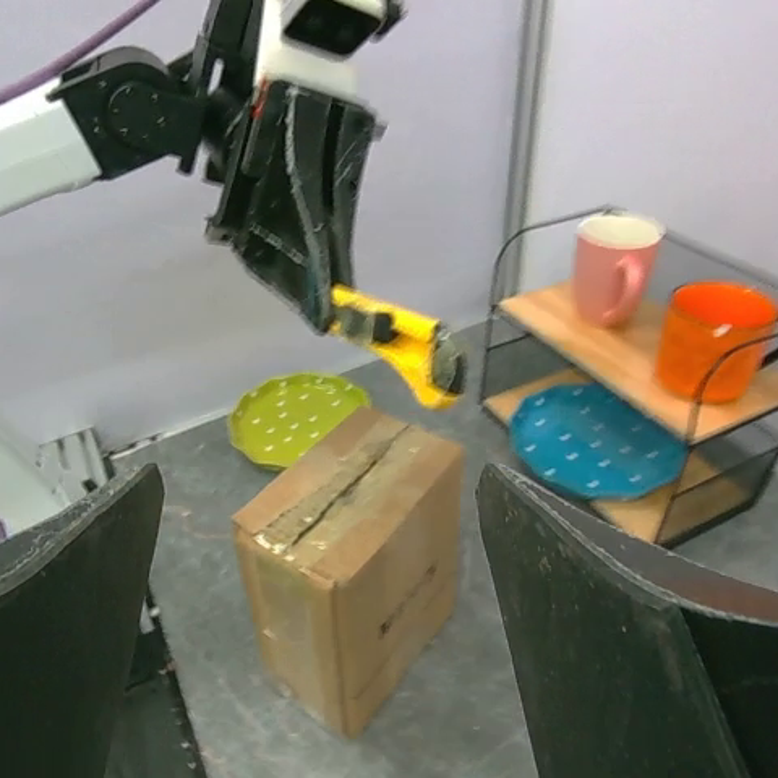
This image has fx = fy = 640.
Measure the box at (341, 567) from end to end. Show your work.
Physical size ≈ 24.5 cm
Edges: (266, 667), (439, 438)
Size in pixels = √((439 − 266)² + (667 − 438)²) = 287 px
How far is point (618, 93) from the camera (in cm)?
79.9
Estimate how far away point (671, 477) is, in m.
0.691
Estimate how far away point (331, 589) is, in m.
0.405
